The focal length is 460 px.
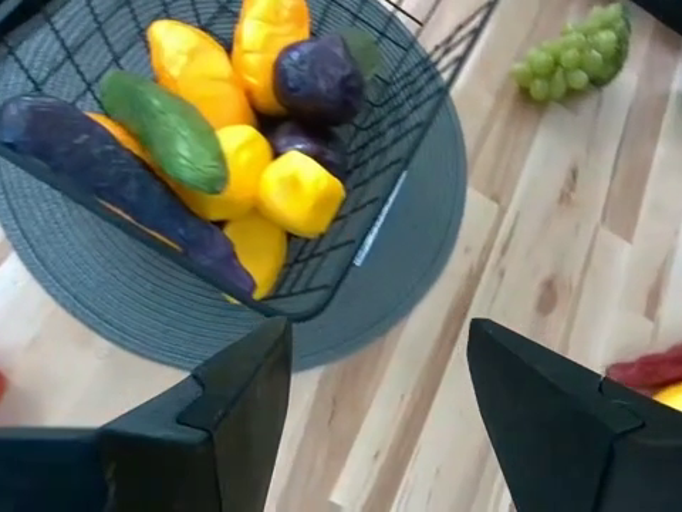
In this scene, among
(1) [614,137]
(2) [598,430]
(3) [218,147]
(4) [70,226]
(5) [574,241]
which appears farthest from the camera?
(1) [614,137]

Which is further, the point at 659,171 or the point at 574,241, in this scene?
the point at 659,171

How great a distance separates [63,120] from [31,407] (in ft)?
0.58

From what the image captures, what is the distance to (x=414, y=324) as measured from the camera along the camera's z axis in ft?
1.19

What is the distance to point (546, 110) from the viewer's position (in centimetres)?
46.0

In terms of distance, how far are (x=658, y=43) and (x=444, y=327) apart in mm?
455

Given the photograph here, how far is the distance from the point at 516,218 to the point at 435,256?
94 mm

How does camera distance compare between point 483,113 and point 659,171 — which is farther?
point 659,171

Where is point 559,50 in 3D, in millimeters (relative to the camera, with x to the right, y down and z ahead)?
(205, -192, 427)

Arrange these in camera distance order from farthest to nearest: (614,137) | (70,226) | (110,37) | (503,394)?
(614,137)
(110,37)
(70,226)
(503,394)

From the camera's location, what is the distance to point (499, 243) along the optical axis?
1.324ft

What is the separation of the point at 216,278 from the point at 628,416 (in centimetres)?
19.5

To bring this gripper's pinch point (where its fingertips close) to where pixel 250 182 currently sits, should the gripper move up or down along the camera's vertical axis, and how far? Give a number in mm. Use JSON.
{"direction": "up", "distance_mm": 65}

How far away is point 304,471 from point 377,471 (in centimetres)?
5.3

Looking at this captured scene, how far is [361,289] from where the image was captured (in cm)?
35.8

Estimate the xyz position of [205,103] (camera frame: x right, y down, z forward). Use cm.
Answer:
(-9.1, -10.2, 30.9)

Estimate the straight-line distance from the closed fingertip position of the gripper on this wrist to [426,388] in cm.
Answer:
26.2

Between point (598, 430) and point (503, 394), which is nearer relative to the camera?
point (598, 430)

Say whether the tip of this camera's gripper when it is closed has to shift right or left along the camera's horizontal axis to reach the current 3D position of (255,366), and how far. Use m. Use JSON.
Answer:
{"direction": "left", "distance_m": 0.026}

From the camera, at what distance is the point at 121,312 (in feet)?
1.02

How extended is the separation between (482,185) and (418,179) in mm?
64

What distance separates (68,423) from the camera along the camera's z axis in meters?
0.29

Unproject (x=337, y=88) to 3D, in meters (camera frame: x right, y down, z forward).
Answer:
(-0.002, -0.107, 0.297)

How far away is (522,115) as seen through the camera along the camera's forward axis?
450mm

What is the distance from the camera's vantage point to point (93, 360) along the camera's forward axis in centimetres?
30.0

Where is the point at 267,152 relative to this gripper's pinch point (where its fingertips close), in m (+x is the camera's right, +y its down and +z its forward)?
(-0.059, -0.086, 0.188)

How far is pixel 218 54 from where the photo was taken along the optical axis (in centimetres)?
32.6
